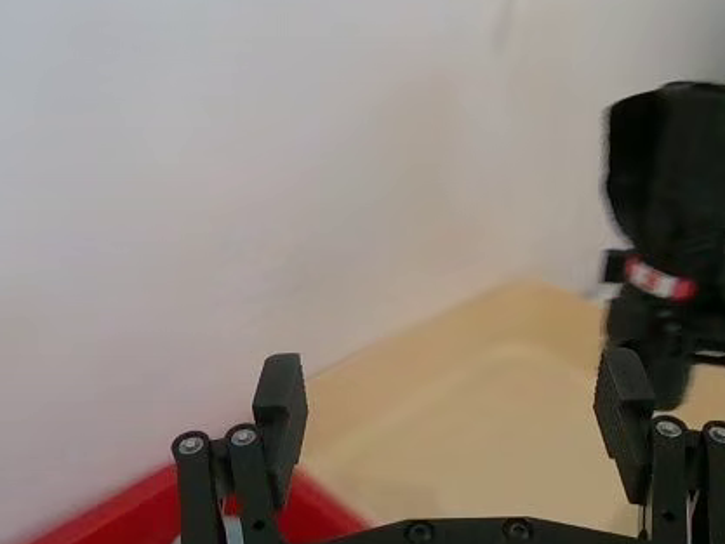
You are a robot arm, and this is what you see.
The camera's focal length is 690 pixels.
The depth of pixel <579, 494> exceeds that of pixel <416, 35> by 4.1 inches.
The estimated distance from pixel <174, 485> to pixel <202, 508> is 11.7 inches.
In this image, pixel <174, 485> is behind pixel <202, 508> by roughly 10.8 inches.
